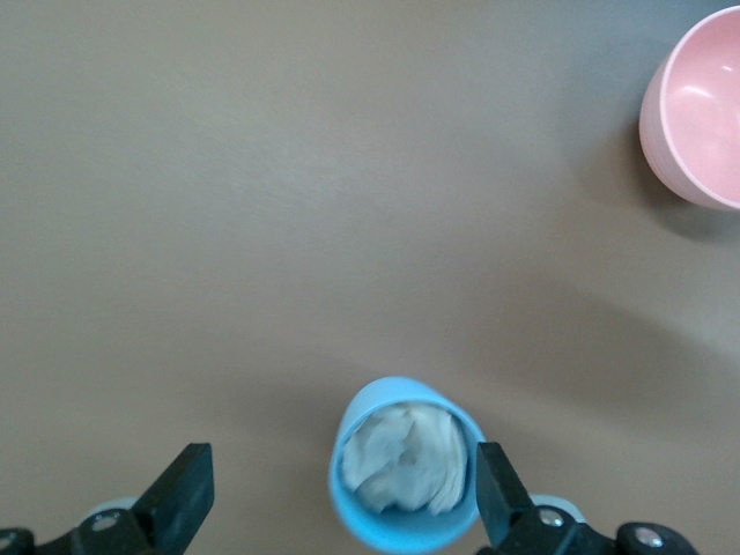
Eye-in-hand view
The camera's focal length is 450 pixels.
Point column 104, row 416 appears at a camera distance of 12.1 inches.
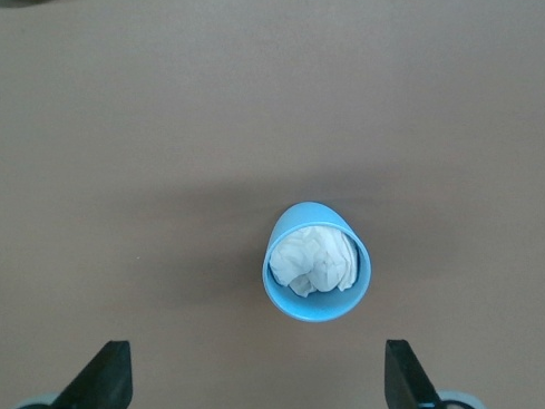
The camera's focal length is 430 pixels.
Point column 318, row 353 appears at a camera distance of 17.8 inches.
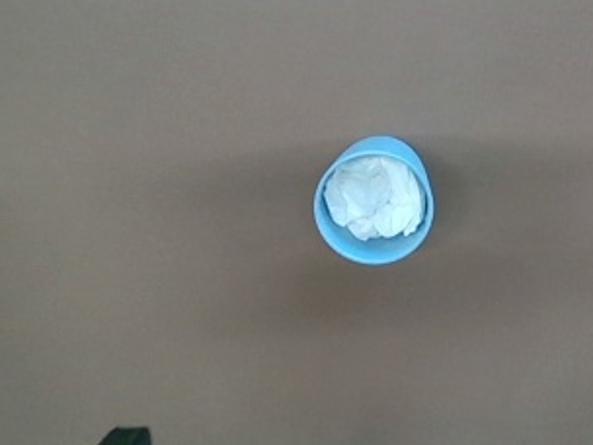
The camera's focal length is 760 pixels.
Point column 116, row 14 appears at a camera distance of 23.3 inches.
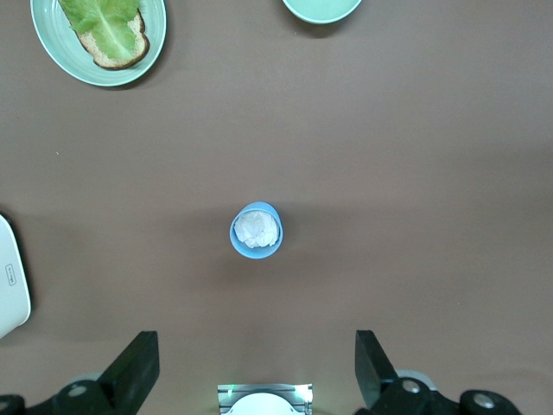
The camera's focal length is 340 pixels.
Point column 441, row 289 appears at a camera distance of 25.0 inches.
